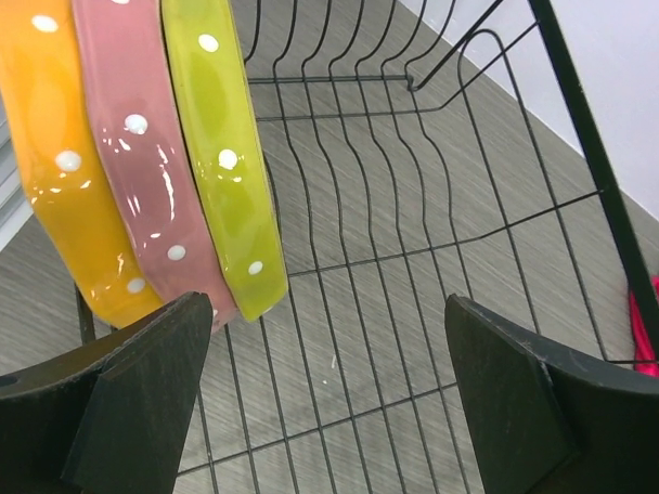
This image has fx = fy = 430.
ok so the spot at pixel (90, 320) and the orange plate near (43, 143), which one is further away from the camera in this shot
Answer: Between the orange plate near (43, 143) and the spot at pixel (90, 320), the one that lies farther from the camera is the spot at pixel (90, 320).
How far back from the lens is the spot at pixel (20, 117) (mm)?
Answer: In camera coordinates, the spot at pixel (20, 117) has a depth of 135 mm.
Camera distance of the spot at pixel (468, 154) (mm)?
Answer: Looking through the camera, the spot at pixel (468, 154) is about 447 mm away.
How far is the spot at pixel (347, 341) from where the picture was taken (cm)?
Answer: Looking through the camera, the spot at pixel (347, 341) is about 35.1 cm away.
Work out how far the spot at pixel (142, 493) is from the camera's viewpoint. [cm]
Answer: The distance between the lens and the spot at pixel (142, 493) is 9.7 cm.
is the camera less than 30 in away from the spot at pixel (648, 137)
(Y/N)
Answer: Y.
